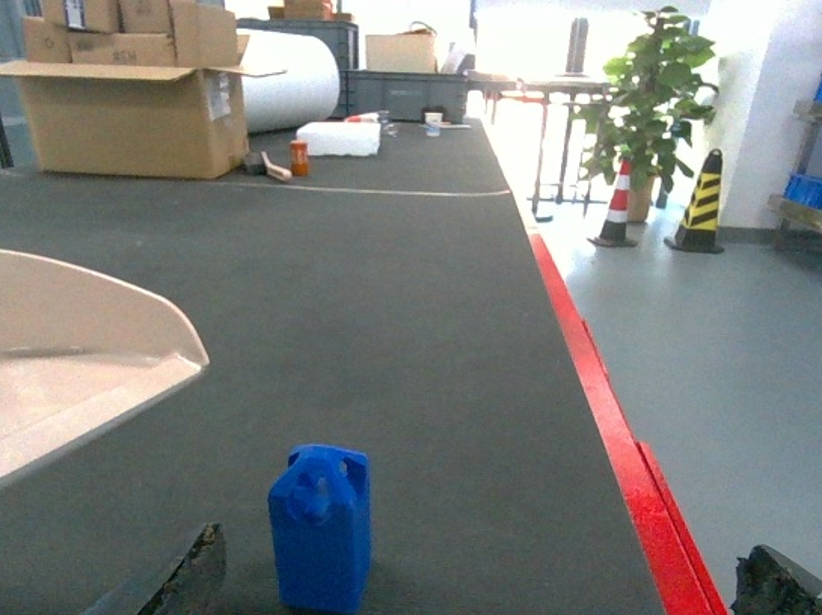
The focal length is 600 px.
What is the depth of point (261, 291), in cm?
81.5
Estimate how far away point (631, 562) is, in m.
0.38
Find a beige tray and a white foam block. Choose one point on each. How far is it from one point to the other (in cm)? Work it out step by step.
Beige tray: pixel (38, 353), depth ~ 33.0 cm
White foam block: pixel (329, 139), depth ~ 183.3 cm
Difference in the image plane ~ 70.7 cm
Depth difference = 183.3 - 33.0 = 150.3 cm
Total distance = sqrt(difference in the image plane**2 + depth difference**2) = sqrt(70.7**2 + 150.3**2) = 166.1 cm
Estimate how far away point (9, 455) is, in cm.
22.8
